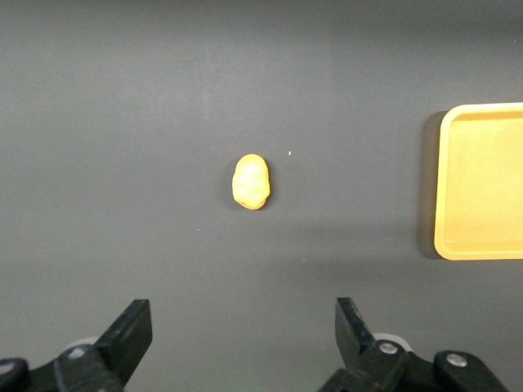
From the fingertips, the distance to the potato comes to 366mm.
